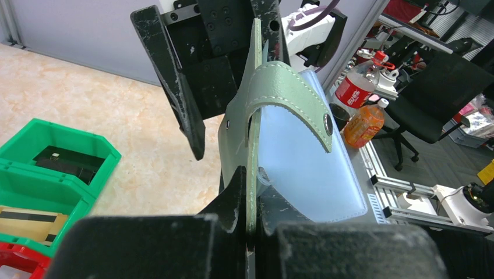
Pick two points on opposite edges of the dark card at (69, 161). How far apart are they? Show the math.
Actual size ≈ 12.7 cm
Opposite edges: (41, 151), (96, 172)
Apparent size = √((96 − 41)² + (172 − 151)²) = 59 px
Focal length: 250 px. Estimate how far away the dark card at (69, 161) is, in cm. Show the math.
Depth = focal length × actual size ÷ apparent size = 250 × 12.7 ÷ 59 = 53.8 cm
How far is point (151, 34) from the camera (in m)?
0.185
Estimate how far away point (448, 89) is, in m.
2.304
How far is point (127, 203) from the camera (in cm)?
54.6
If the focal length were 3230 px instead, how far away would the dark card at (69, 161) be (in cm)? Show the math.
Depth = focal length × actual size ÷ apparent size = 3230 × 12.7 ÷ 59 = 695.3 cm
